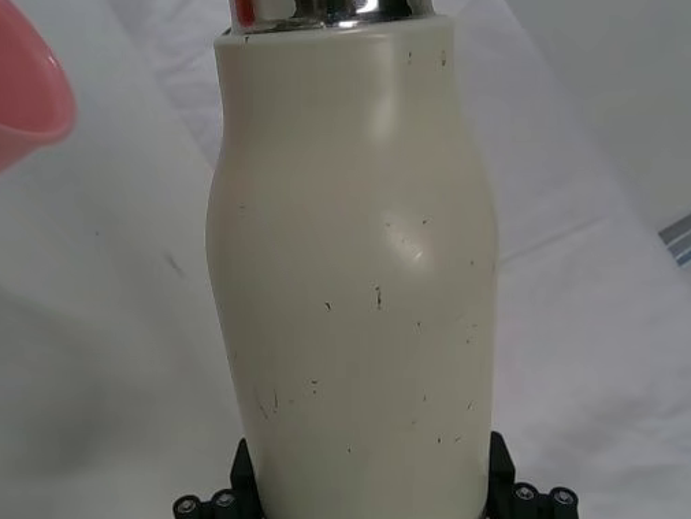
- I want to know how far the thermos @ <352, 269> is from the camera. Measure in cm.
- Its depth is about 10.4 cm.
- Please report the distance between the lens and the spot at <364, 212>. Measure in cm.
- 10.2 cm.
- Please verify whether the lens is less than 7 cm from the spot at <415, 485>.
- No.
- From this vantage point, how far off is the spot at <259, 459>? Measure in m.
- Roughly 0.141 m from the viewpoint.
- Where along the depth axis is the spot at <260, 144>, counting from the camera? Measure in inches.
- I'd say 4.1 in.
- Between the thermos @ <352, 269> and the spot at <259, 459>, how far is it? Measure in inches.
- Looks like 2.7 in.
